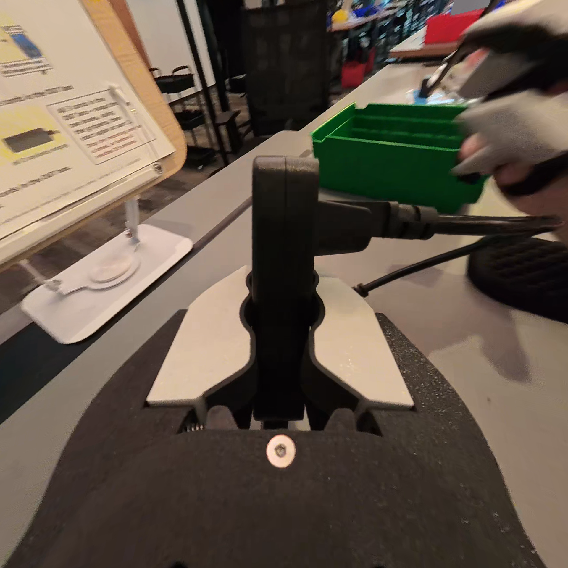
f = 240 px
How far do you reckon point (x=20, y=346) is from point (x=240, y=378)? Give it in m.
0.414 meters

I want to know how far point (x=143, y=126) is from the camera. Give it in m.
0.297 meters

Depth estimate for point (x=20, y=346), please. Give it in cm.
31.1 centimeters

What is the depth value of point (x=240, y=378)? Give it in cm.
6.8 centimeters

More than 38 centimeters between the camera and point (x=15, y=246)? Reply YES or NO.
NO

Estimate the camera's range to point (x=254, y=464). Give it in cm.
4.7 centimeters

